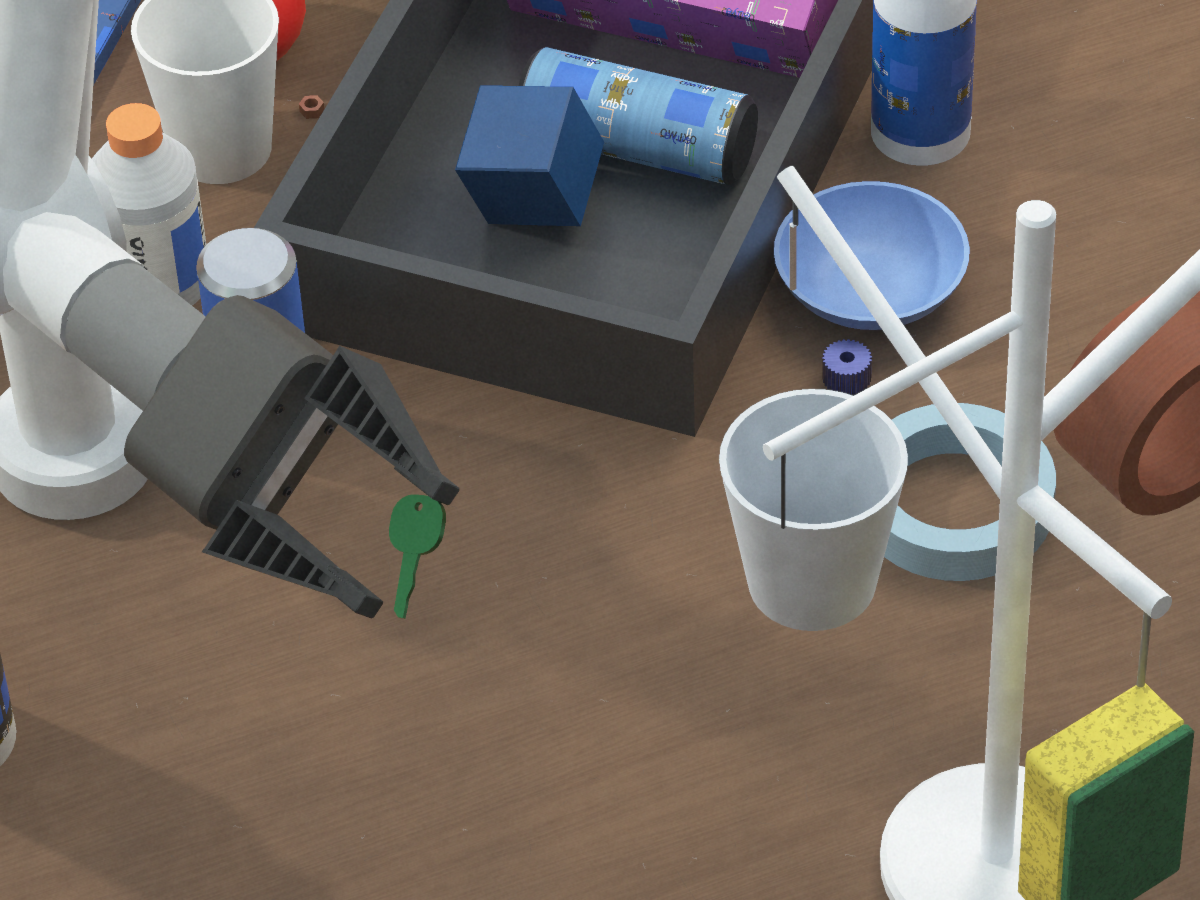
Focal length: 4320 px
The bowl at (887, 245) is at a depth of 2.46 m.
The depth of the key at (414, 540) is 1.89 m.
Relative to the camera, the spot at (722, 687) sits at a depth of 2.26 m.
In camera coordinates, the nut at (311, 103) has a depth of 2.56 m.
